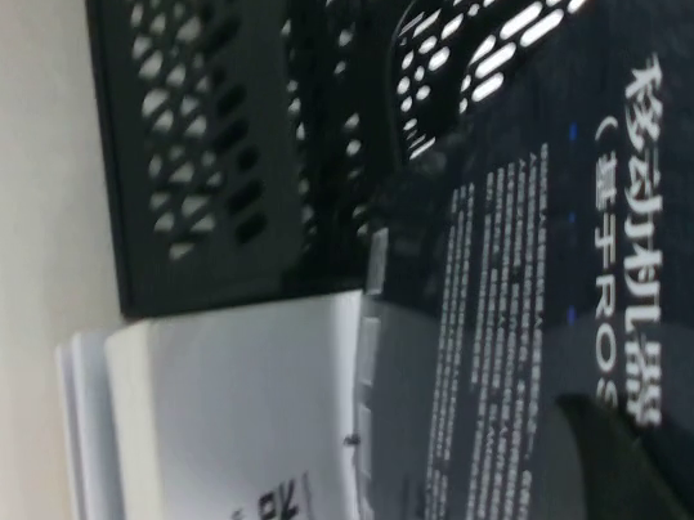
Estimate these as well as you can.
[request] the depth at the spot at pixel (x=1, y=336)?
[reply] Roughly 31.9 centimetres
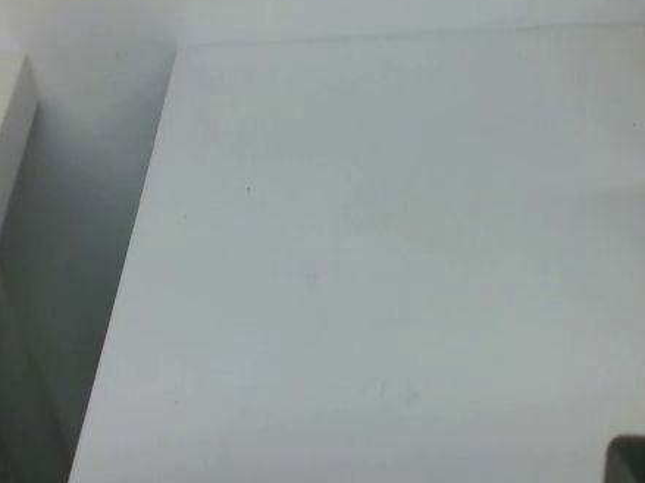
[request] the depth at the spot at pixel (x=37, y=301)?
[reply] Roughly 72.6 centimetres
